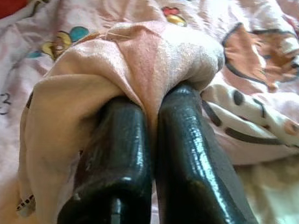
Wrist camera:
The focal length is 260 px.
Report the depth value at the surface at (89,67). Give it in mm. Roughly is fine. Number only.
82
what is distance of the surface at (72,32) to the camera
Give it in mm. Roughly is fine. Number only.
522
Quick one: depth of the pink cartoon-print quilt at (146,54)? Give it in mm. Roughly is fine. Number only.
78
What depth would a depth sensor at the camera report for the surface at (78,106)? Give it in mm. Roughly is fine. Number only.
81
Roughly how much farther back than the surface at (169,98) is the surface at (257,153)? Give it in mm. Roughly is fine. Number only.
297
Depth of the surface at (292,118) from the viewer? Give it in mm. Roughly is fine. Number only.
390
